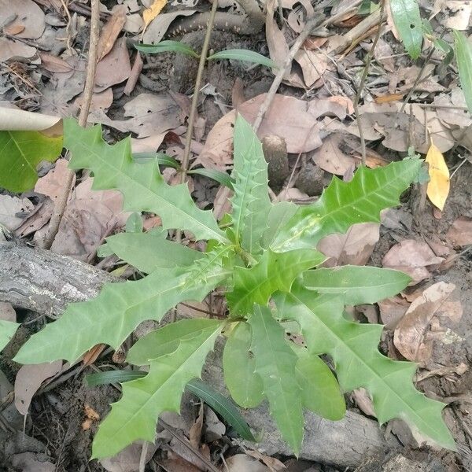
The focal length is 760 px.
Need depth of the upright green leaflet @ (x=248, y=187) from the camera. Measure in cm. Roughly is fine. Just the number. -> 54
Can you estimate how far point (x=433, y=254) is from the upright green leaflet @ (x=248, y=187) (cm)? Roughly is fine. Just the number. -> 23
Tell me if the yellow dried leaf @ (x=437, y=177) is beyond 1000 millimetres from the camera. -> no
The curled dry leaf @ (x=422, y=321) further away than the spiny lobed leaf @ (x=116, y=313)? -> yes
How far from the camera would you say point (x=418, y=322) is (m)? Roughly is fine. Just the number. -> 0.65
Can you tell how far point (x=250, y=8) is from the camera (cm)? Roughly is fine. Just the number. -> 73
